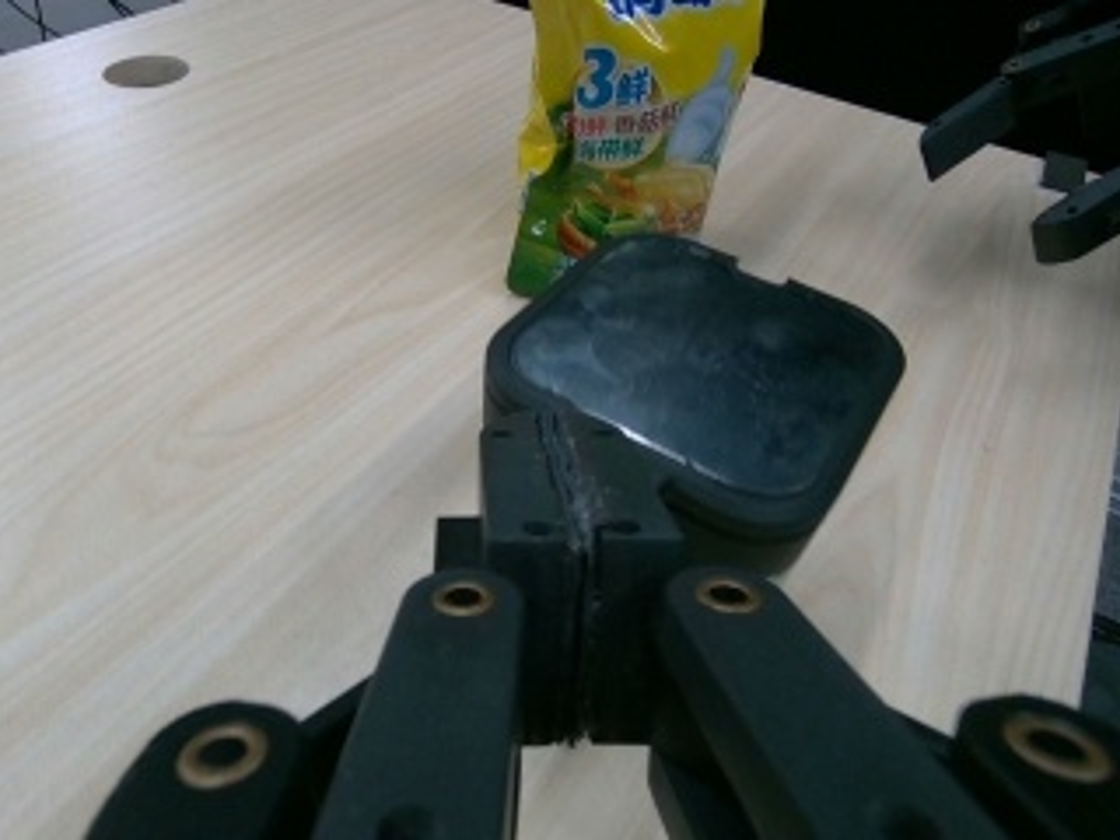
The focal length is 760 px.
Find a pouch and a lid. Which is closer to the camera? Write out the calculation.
Pouch: pixel (638, 120), depth: about 26.2 cm
Lid: pixel (698, 376), depth: about 14.9 cm
Compare the depths: 14.9 < 26.2
Closer to the camera: lid
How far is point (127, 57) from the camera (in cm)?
46.1
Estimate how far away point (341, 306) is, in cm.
30.2
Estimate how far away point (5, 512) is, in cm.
22.4
